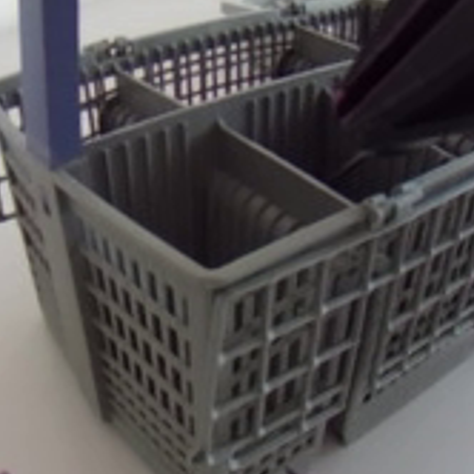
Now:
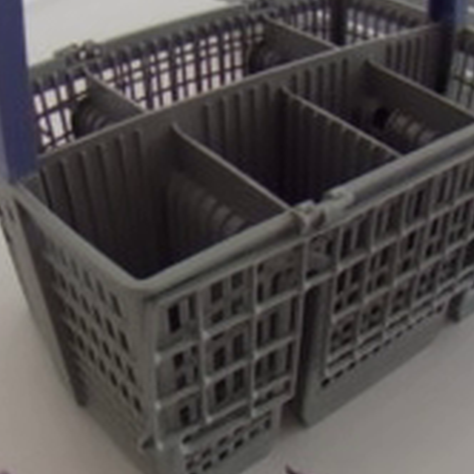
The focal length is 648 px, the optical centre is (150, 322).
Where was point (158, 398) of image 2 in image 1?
[215, 406]
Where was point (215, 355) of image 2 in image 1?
[271, 361]
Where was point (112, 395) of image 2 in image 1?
[148, 407]
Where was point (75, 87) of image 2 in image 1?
[105, 84]
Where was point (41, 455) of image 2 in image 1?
[60, 473]
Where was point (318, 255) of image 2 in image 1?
[380, 255]
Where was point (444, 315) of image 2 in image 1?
out of view
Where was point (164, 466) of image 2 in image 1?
out of view
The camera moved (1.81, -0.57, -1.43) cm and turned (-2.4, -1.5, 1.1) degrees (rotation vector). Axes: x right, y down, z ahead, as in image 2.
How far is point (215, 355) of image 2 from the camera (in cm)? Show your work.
Same point in image 1: (271, 361)
Lens distortion: small
Without the rotation = (271, 361) rotated by (2.4, 1.5, -1.1) degrees = (289, 331)
Shift in x = 289 - 215 = 74 px
Pixels from centre = 289 - 150 = 139 px
Depth = (focal length * move right - pixels from centre * move ahead) / shift = (648 * 1.81 - 139 * (-1.43)) / 74 = (1172.88 - (-198.77)) / 74 = 1371.65 / 74 = 18.5 cm
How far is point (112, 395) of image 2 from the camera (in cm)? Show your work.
Same point in image 1: (148, 407)
Lens distortion: small
Without the rotation = (148, 407) rotated by (2.4, 1.5, -1.1) degrees = (166, 379)
Shift in x = 166 - 112 = 54 px
Pixels from centre = 166 - 150 = 16 px
Depth = (focal length * move right - pixels from centre * move ahead) / shift = (648 * 1.81 - 16 * (-1.43)) / 54 = (1172.88 - (-22.88)) / 54 = 1195.76 / 54 = 22.1 cm
